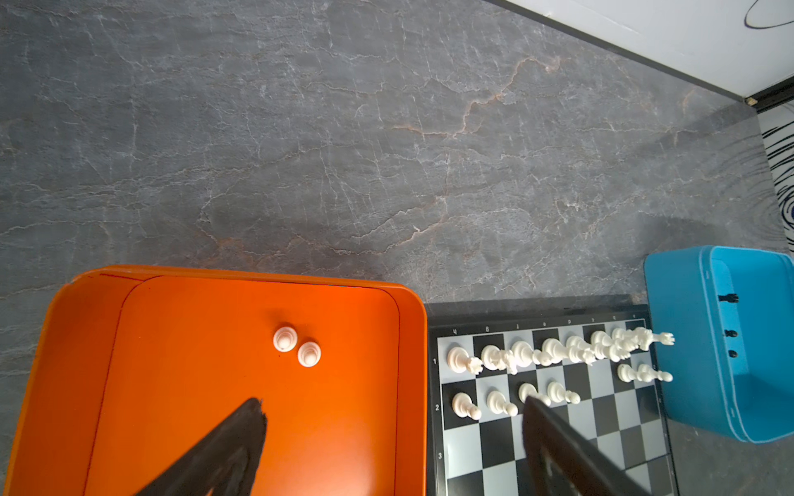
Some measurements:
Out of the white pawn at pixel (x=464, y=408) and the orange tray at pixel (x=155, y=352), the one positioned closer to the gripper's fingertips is the white pawn.
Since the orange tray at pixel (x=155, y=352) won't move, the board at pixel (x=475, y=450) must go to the left in the image to meet it.
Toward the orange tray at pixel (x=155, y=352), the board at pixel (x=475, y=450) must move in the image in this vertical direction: up.
